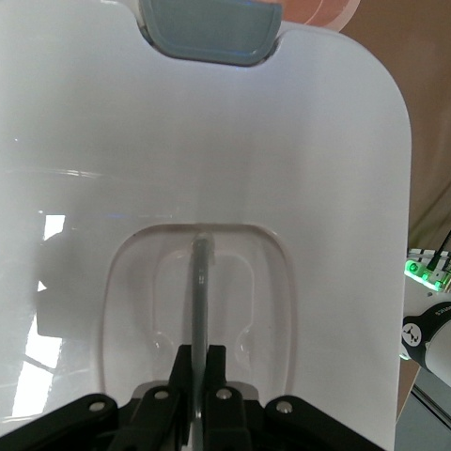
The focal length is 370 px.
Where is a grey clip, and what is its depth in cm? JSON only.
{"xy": [227, 32], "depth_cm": 16.8}
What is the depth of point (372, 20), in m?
0.51
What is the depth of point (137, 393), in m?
0.13
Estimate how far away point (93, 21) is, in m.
0.16
